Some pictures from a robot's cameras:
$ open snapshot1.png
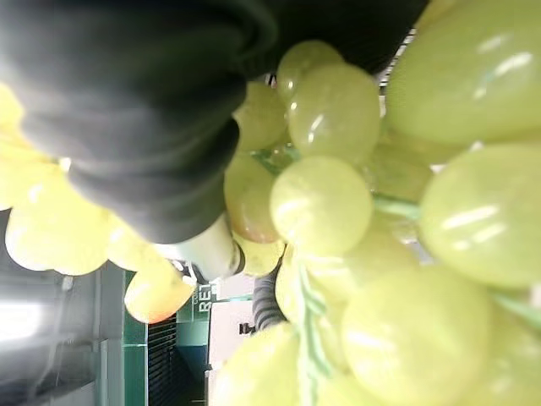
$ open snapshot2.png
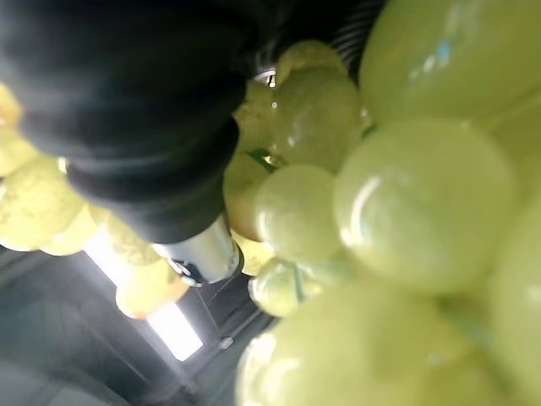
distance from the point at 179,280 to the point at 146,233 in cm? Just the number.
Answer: 6.0
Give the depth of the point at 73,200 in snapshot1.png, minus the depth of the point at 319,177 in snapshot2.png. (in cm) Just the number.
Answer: 3.5
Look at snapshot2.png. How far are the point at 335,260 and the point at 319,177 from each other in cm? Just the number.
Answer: 2.2
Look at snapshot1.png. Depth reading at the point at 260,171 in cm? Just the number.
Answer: 9.3
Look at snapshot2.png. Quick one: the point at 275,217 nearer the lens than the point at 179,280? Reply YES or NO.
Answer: YES
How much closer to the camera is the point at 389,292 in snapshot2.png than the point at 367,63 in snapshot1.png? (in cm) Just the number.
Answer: 2.7
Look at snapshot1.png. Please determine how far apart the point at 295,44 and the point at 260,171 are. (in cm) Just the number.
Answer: 3.9
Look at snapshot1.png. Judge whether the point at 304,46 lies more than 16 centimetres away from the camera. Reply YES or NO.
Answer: NO
